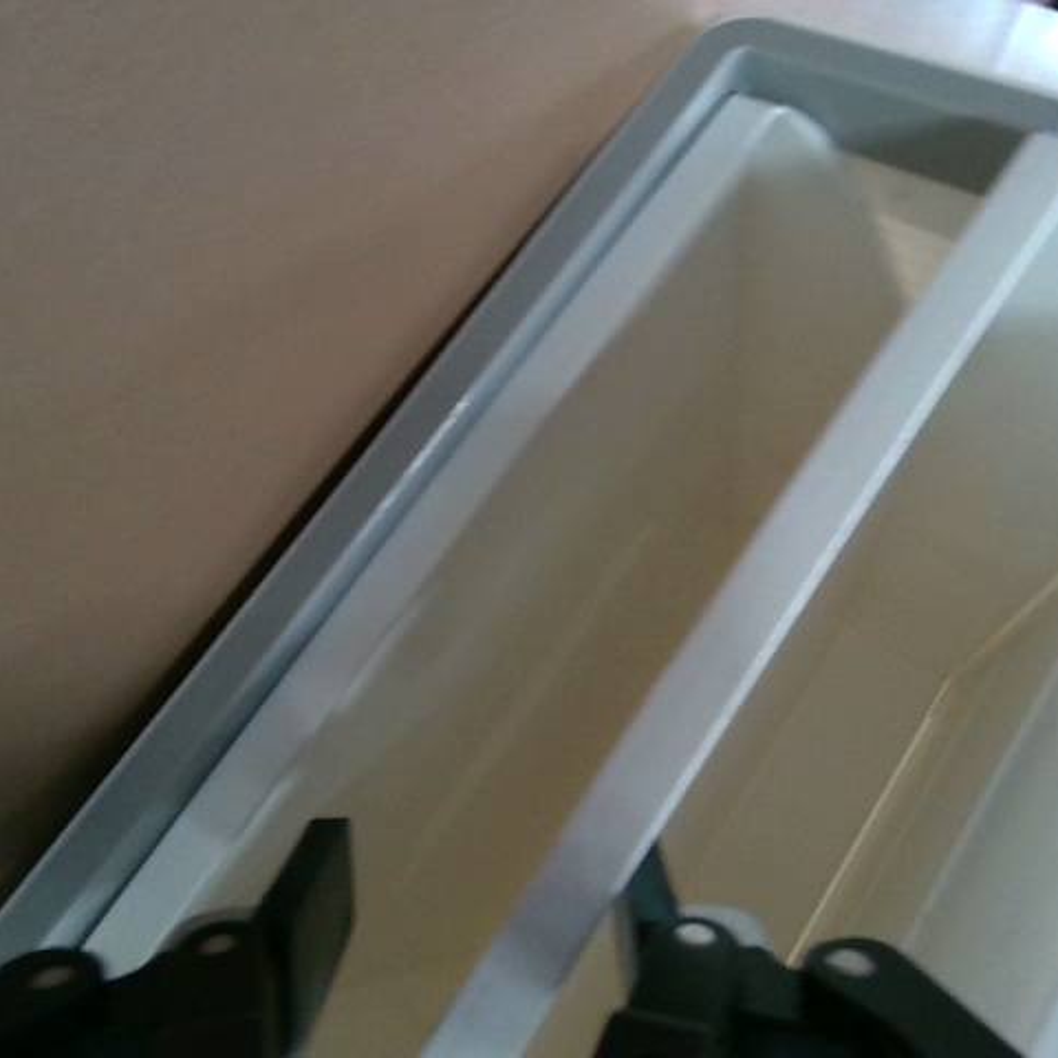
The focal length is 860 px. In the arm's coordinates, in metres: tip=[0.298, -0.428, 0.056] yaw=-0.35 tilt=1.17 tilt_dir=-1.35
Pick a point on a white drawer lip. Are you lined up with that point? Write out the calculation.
White drawer lip: pixel (858, 488)
Spot straight below the gripper: (360, 763)
Gap right in the picture ≈ 0.080 m
Gap up in the picture ≈ 0.053 m
Picture right, in the arm's axes = (cos(yaw), sin(yaw)) = (cos(-0.35), sin(-0.35)) = (0.939, -0.343)
Picture up, in the arm's axes = (-sin(yaw), cos(yaw)) = (0.343, 0.939)
Move = gap right × picture right + gap up × picture up = 0.080 × (0.939, -0.343) + 0.053 × (0.343, 0.939) = (0.093, 0.022) m
Target = tip + move = (0.298, -0.428) + (0.093, 0.022) = (0.391, -0.406) m
Length of the move = √(0.093² + 0.022²) = 0.096 m
Lined up (within 0.02 m)? 0.096 ≥ 0.02, so no
